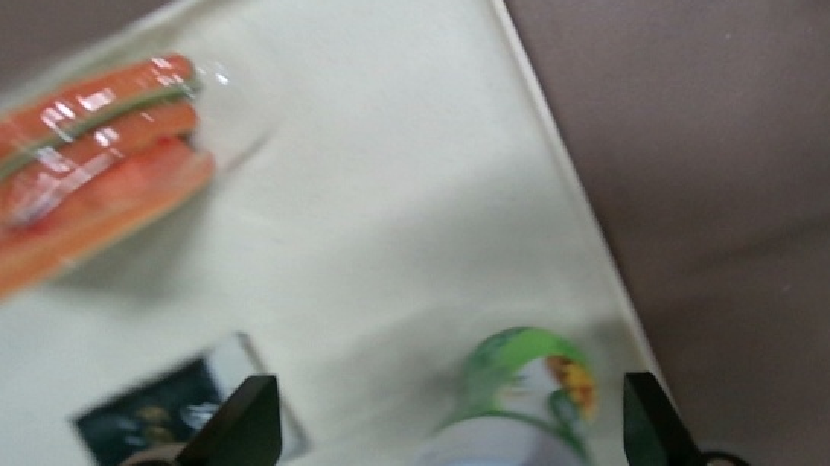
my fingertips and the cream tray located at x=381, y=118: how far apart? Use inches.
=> 4 in
